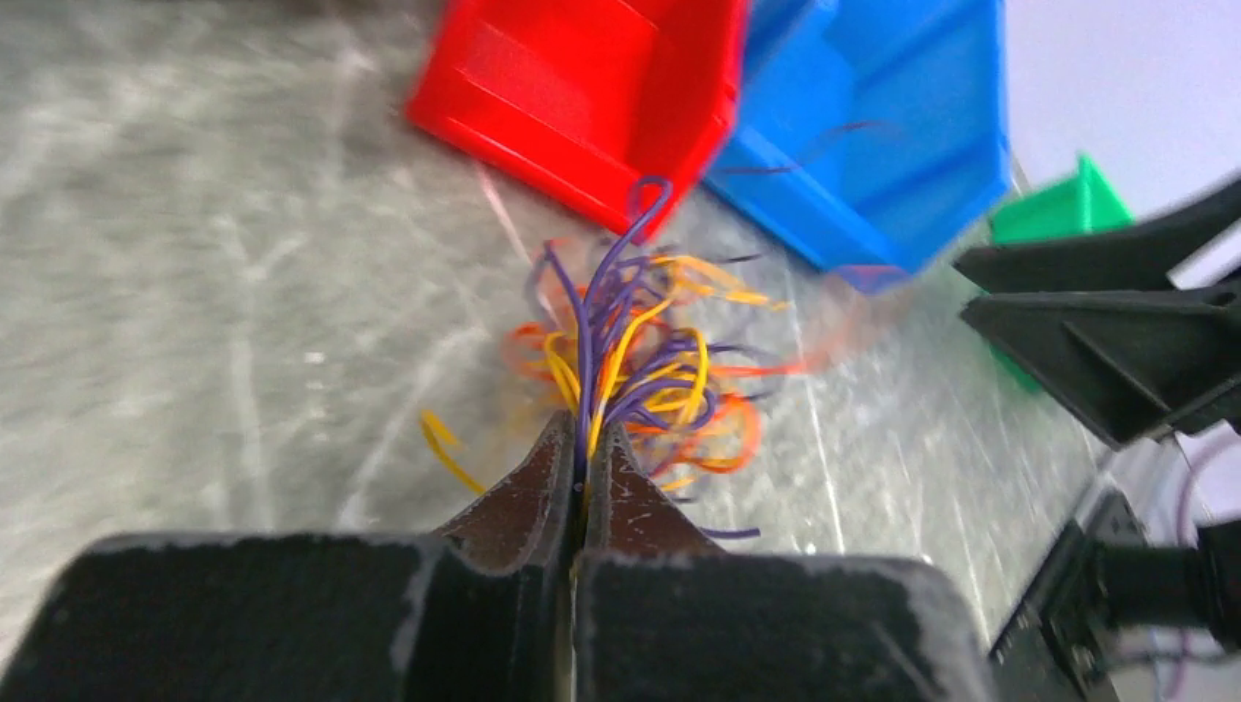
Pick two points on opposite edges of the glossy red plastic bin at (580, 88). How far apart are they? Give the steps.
Real span ≈ 13.5 cm
Edges: (407, 116), (733, 116)
Span in pixels = 733 - 407 = 326 px
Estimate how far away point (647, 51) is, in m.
0.371
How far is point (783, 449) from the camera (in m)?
0.350
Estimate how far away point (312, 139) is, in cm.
25.1
